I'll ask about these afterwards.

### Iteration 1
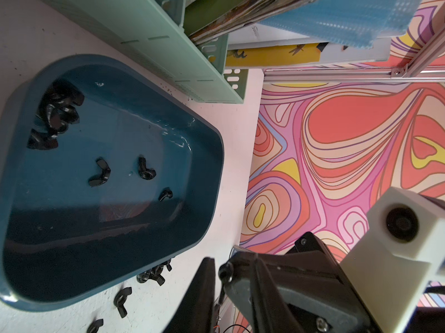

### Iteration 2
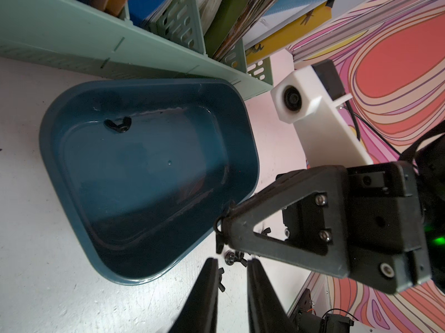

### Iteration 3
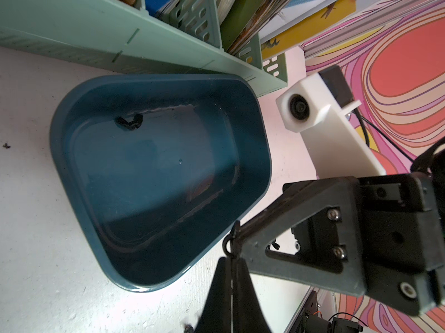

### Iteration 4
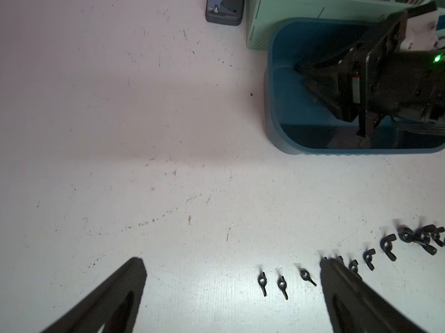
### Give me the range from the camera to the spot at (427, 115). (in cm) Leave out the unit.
15.7

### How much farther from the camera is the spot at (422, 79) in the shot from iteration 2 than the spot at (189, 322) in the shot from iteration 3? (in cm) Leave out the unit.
23.9

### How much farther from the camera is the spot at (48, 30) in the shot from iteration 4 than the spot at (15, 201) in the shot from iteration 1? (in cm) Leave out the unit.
12.6

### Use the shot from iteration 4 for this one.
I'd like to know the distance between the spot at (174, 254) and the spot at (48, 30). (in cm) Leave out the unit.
34.5

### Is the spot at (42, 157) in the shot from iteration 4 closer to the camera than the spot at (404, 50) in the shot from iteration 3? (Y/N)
Y.

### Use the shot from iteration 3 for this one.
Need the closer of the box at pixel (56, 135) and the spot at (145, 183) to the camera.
box at pixel (56, 135)

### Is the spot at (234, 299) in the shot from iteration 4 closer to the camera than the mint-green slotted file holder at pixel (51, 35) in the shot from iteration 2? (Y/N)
N.

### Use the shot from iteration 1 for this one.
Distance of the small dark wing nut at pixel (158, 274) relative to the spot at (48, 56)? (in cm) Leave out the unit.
28.3

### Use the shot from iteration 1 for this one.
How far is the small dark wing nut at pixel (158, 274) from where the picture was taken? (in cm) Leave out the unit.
30.0

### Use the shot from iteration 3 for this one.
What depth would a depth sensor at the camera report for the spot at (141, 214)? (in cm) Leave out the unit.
20.8

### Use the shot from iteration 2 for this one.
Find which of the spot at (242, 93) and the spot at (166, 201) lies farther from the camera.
spot at (242, 93)

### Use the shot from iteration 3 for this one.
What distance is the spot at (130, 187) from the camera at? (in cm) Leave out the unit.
20.2

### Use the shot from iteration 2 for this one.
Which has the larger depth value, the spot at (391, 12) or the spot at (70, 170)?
spot at (391, 12)

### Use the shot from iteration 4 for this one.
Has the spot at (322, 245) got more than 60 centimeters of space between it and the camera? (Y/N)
N.

